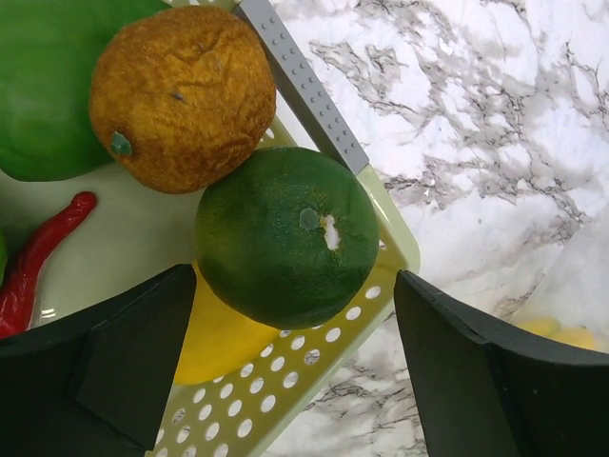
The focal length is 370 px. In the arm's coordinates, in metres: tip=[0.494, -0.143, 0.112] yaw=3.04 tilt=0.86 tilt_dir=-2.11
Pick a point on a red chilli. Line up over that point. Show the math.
Red chilli: at (17, 292)
Spot straight below the gripper: (291, 280)
Gap right in the image: about -0.104 m
Gap up in the image: about -0.009 m
Image right, in the arm's axes = (cos(yaw), sin(yaw)) = (cos(3.04), sin(3.04)) = (-0.995, 0.101)
Image up, in the arm's axes = (-sin(yaw), cos(yaw)) = (-0.101, -0.995)
Move = gap right * image right + gap up * image up = -0.104 * (-0.995, 0.101) + (-0.009) * (-0.101, -0.995) = (0.104, -0.002) m
Target = tip + move = (0.494, -0.143) + (0.104, -0.002) = (0.598, -0.145) m
Length of the move = sqrt(0.104^2 + (-0.002)^2) = 0.104 m
Lined up before moving (within 0.02 m)? 0.104 >= 0.02, so no
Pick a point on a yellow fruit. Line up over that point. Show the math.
Yellow fruit: at (223, 340)
Spot straight below the gripper: (291, 280)
Gap right in the image: about -0.021 m
Gap up in the image: about -0.034 m
Image right, in the arm's axes = (cos(yaw), sin(yaw)) = (cos(3.04), sin(3.04)) = (-0.995, 0.101)
Image up, in the arm's axes = (-sin(yaw), cos(yaw)) = (-0.101, -0.995)
Move = gap right * image right + gap up * image up = -0.021 * (-0.995, 0.101) + (-0.034) * (-0.101, -0.995) = (0.024, 0.032) m
Target = tip + move = (0.494, -0.143) + (0.024, 0.032) = (0.518, -0.111) m
Length of the move = sqrt(0.024^2 + 0.032^2) = 0.040 m
Lined up before moving (within 0.02 m)? 0.040 >= 0.02, so no
